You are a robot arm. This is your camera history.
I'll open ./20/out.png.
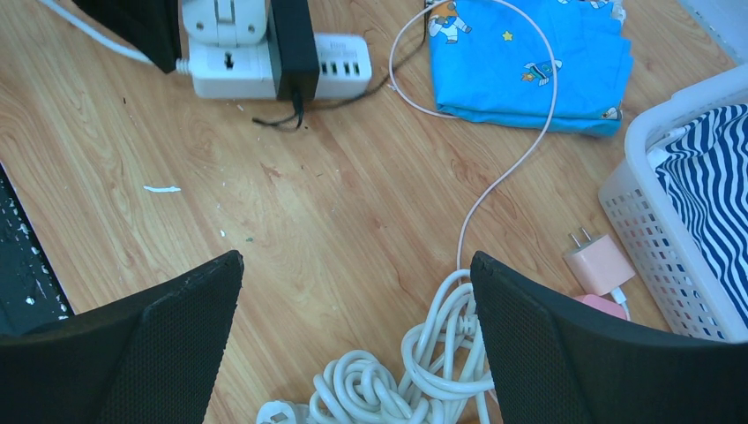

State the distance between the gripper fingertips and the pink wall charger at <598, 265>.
0.277 m
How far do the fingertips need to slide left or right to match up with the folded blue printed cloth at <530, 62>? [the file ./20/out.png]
Right by 0.167 m
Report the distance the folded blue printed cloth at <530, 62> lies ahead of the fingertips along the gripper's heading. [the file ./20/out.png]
0.280 m
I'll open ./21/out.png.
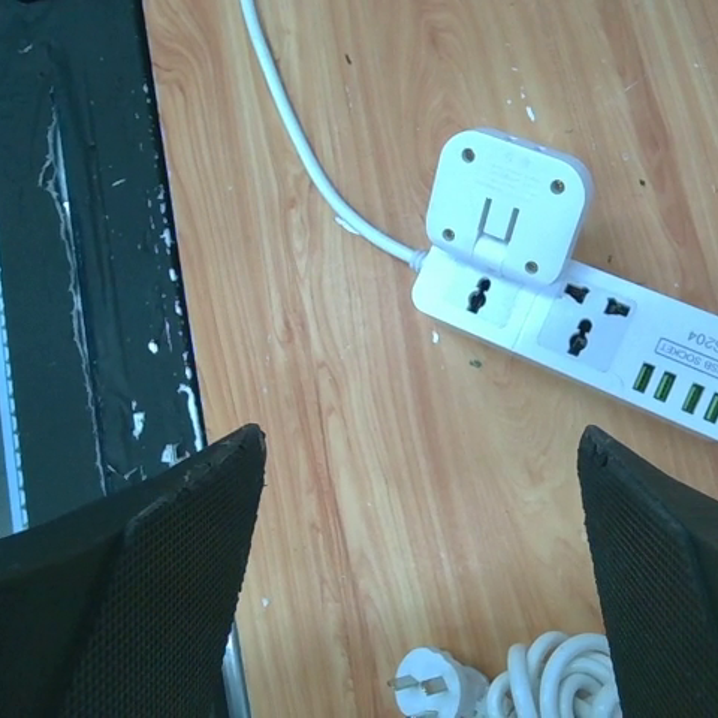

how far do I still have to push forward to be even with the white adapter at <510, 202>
0.139 m
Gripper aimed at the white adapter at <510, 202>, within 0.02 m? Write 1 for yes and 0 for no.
0
